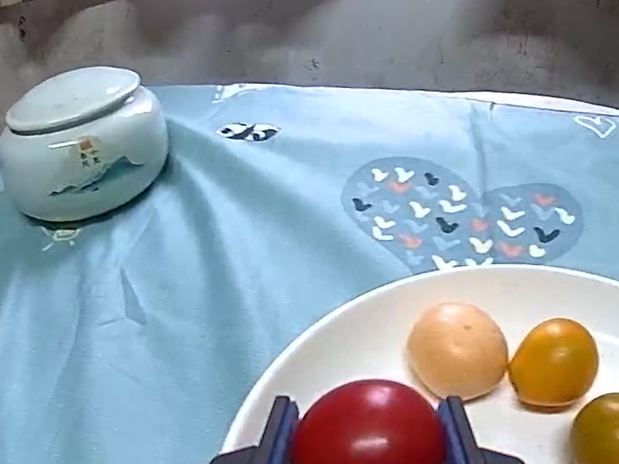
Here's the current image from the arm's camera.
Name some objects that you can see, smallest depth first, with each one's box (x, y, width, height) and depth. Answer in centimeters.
- yellow cherry tomato: [508, 318, 90, 90], 21.2 cm
- brown egg: [406, 302, 102, 98], 22.1 cm

